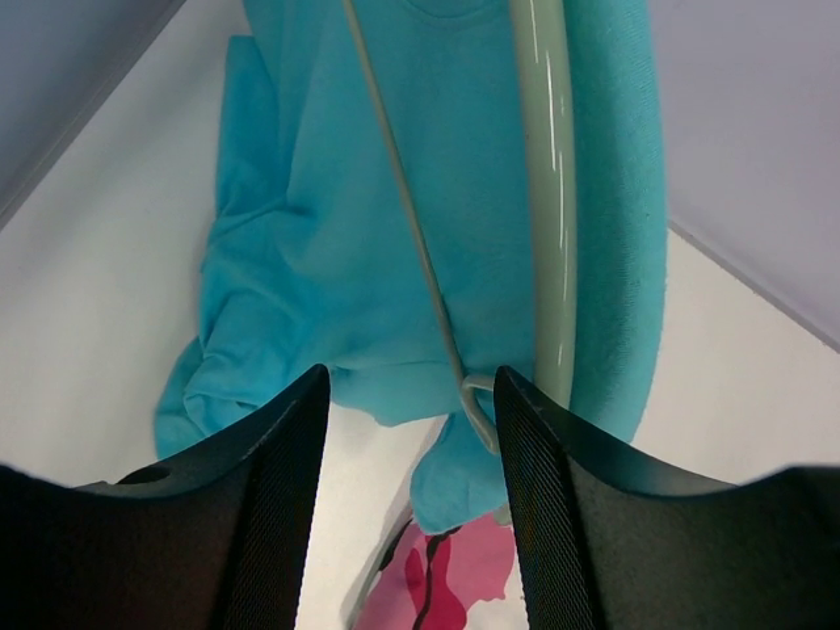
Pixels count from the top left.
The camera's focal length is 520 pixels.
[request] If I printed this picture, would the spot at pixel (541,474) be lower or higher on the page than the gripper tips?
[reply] lower
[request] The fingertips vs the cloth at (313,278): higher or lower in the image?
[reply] lower
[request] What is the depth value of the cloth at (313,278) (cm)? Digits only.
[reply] 40.5
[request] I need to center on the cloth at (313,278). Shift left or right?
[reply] left
